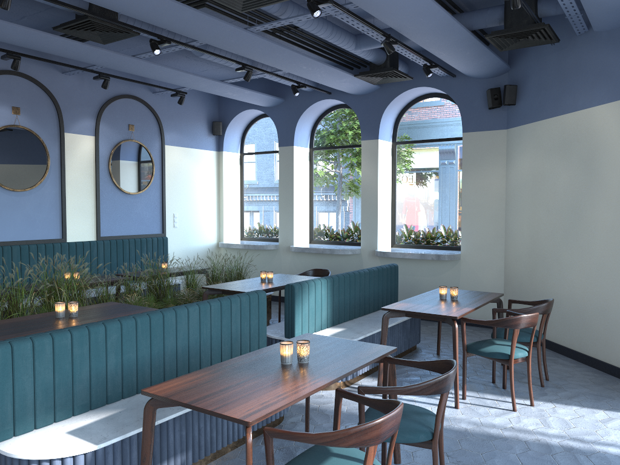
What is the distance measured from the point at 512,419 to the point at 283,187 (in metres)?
5.87

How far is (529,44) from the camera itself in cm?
573

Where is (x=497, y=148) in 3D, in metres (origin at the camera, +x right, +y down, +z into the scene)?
(2.51, -1.12, 7.18)

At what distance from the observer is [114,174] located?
8159 millimetres

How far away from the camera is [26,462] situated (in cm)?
263

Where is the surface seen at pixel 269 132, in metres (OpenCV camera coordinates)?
(-0.75, -1.85, 9.96)

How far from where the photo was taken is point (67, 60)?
24.6ft

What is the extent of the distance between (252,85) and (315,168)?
1.85 meters

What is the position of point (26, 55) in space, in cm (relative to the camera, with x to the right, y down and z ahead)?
(-342, -213, 647)

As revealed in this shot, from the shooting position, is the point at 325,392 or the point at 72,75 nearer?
the point at 325,392

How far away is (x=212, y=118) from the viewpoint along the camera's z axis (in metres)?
9.87

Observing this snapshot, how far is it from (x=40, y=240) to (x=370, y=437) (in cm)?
640

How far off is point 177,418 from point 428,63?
17.8 ft

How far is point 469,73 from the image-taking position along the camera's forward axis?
7032mm

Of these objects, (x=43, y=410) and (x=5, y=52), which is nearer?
(x=43, y=410)

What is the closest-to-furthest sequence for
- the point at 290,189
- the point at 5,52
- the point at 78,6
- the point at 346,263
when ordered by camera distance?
the point at 78,6 → the point at 5,52 → the point at 346,263 → the point at 290,189

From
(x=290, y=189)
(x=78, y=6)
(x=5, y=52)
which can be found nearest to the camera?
(x=78, y=6)

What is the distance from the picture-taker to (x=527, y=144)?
6650 mm

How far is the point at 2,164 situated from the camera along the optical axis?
22.3ft

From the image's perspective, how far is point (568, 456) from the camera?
356 cm

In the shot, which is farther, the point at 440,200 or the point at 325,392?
the point at 440,200

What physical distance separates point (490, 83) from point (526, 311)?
3608 mm

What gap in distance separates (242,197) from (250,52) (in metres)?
4.60
